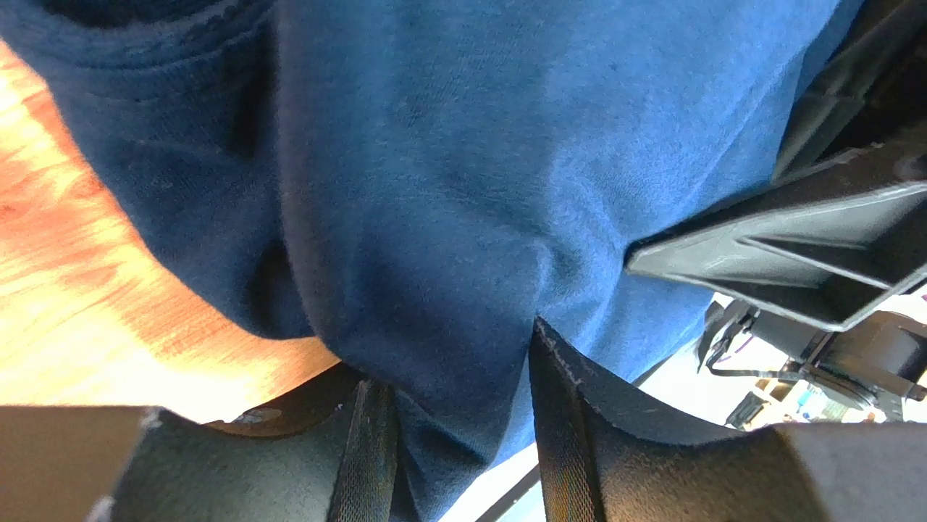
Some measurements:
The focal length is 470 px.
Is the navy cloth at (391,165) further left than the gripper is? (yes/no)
yes
